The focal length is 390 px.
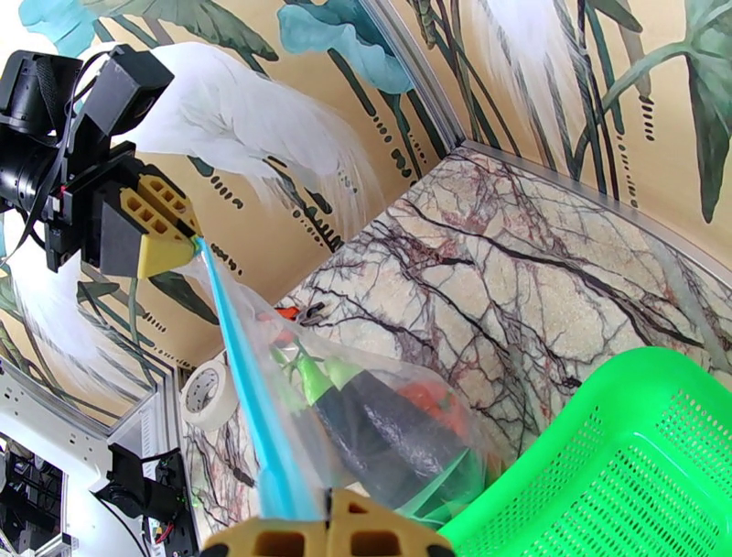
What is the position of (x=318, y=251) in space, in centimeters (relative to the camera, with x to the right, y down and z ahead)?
(-4.0, -5.8, 67.6)

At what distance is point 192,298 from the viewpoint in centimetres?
62.4

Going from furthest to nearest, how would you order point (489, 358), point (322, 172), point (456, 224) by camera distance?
point (322, 172) → point (456, 224) → point (489, 358)

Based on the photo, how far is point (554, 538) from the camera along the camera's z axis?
0.737 feet

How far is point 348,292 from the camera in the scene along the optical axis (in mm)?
549

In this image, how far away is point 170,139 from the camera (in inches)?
19.06

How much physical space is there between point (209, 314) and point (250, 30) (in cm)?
47.5

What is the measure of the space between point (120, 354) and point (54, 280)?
19.1 cm

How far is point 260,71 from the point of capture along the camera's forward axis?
0.49 metres

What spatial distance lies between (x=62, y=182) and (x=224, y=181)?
368 millimetres

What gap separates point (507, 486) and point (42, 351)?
74.7cm

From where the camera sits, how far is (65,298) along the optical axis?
1.708 ft

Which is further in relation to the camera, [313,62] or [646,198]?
[313,62]

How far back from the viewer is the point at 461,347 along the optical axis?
396mm

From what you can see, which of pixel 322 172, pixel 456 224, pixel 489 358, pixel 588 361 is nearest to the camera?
pixel 588 361

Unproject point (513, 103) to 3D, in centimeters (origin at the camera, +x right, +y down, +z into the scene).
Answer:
(23.8, -25.0, 44.5)

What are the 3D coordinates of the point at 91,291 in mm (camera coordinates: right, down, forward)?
(-415, 12, 539)

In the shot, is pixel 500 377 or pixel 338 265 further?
pixel 338 265

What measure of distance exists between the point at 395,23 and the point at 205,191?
403 millimetres

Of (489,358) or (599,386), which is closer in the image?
(599,386)

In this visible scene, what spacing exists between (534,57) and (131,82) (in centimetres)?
41.9

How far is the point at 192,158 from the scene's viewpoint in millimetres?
512

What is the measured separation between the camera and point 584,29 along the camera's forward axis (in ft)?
0.82
